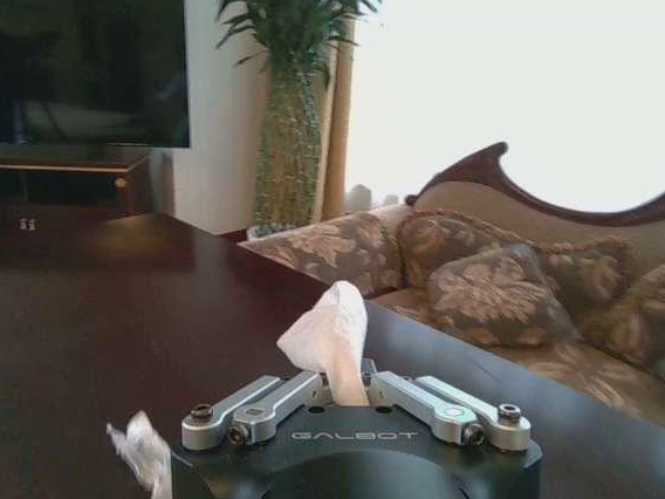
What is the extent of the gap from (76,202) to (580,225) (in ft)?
7.185

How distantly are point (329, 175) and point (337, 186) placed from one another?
8.7 centimetres

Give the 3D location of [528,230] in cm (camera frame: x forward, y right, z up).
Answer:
(151.1, 63.8, 6.2)

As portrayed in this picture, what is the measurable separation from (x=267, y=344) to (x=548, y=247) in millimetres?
1184

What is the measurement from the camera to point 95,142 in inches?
86.37

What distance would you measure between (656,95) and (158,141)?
2059 mm

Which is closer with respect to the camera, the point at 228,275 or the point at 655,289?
the point at 228,275

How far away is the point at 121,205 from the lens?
7.371 ft

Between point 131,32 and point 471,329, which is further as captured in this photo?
point 131,32

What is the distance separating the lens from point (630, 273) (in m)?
1.264

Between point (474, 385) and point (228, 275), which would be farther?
point (228, 275)

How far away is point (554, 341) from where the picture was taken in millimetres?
1176

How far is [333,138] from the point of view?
2.751 m

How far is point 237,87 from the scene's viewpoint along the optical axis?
2.759m

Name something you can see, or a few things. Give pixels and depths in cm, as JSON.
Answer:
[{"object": "sofa", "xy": [463, 199], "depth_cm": 169.8}]

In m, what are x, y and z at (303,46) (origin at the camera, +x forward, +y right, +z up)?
(1.947, -0.122, 0.859)

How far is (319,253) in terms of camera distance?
138.6 cm

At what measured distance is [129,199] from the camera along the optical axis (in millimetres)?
2265
